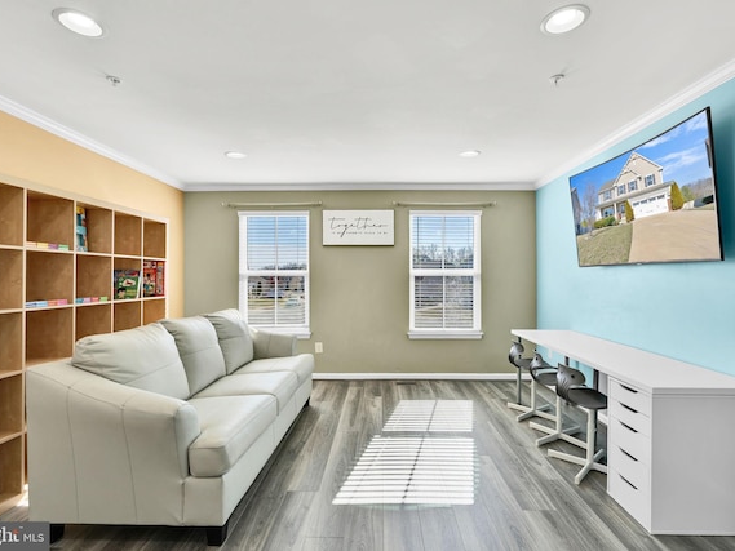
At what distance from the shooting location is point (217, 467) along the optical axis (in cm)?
177

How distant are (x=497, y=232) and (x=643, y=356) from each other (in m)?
2.43

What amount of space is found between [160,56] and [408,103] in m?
1.42

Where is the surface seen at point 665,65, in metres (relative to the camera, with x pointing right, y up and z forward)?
(1.60, 1.13, 2.01)

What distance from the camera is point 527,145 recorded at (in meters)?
3.27

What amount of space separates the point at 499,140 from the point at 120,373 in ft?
10.2

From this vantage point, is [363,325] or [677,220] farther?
[363,325]

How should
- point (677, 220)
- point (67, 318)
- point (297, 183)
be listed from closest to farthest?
1. point (677, 220)
2. point (67, 318)
3. point (297, 183)

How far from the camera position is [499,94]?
235cm

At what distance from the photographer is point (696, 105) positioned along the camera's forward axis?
2.27 metres

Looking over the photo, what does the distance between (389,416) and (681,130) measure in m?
2.96

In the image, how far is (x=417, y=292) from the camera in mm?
4728

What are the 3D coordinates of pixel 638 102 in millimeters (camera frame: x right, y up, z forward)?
(1776, 1131, 2459)

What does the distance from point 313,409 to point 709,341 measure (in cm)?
305

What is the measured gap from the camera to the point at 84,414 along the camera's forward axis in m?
1.79

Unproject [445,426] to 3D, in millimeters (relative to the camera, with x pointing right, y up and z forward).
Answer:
(665, -1290, 3237)

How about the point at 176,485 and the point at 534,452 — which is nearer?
the point at 176,485

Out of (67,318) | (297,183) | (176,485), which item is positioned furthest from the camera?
(297,183)

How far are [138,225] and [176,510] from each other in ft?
8.42

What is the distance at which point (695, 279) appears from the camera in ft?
7.48

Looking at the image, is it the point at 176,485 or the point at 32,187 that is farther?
the point at 32,187

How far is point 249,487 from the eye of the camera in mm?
2240

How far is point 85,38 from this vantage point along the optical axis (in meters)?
1.82
